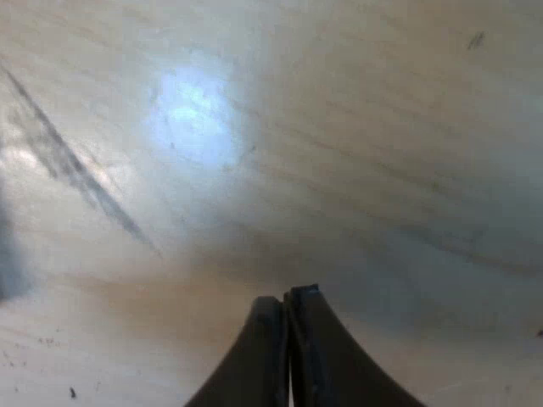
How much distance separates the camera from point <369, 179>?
15.7 centimetres
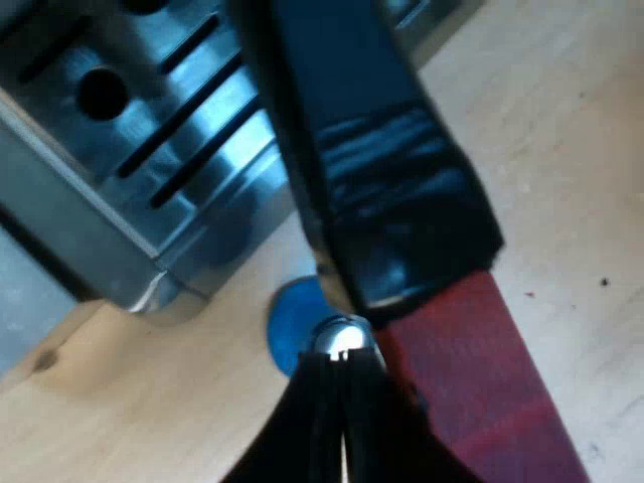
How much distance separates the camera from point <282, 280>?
28.4 centimetres
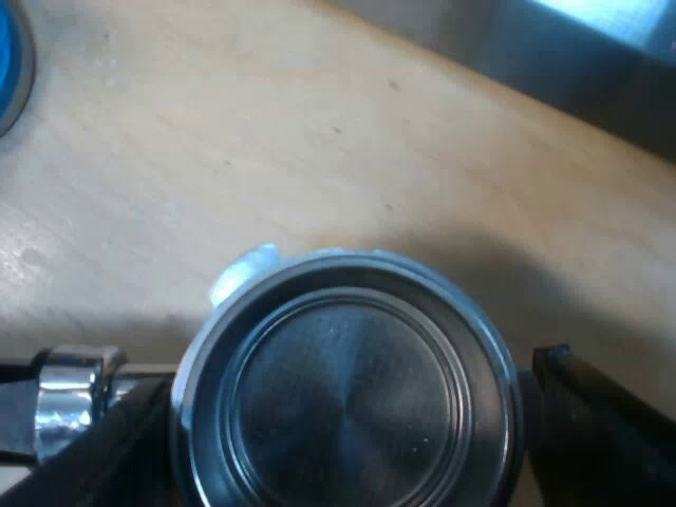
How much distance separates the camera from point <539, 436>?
11.0 centimetres
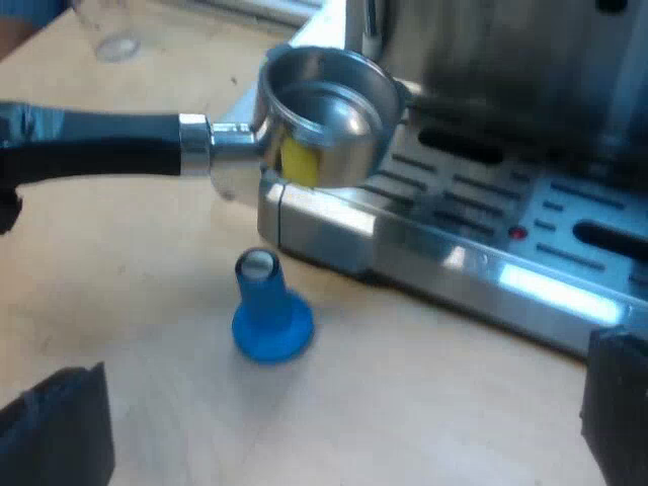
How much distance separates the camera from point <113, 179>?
48.1 centimetres
